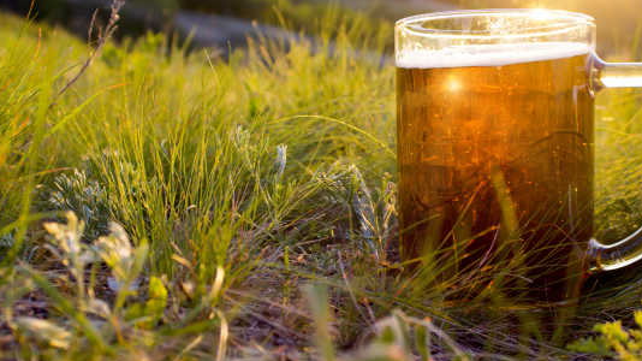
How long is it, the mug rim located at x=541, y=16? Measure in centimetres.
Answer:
9.0 cm
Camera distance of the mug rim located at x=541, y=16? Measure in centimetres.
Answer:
34.6 cm
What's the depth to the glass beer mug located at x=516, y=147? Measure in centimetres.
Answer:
33.9 cm
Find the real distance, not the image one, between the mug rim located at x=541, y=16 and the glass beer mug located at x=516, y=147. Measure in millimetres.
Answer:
61 mm
